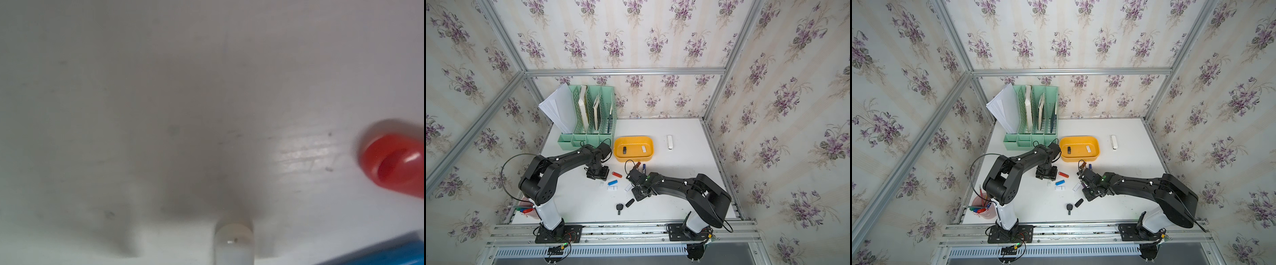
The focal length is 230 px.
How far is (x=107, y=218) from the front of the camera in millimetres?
92

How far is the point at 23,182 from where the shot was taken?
8.5cm

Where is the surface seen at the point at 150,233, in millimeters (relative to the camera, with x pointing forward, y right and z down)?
(95, -27, 42)

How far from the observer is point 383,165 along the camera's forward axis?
7.4cm

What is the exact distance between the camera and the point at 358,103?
0.072 metres

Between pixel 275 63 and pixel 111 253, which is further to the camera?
pixel 111 253

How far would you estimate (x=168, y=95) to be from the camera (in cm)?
7.2

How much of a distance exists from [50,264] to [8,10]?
100 mm

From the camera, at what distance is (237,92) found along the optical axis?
0.072 meters

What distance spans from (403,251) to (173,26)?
4.86 inches

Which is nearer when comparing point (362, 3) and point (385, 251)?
point (362, 3)

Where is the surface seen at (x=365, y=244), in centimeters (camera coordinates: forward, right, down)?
(9.7, 6.8, 4.7)

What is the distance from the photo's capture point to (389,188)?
0.077 metres

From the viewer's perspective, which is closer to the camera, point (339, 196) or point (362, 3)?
point (362, 3)

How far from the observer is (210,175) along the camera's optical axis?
3.30 inches

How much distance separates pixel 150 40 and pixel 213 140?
0.034 m

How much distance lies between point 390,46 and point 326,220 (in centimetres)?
6.2

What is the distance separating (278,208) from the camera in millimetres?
90

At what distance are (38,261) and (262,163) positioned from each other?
11.3 cm

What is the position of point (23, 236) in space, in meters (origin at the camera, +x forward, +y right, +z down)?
(0.096, -0.084, 0.043)

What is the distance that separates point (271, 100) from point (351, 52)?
0.079ft
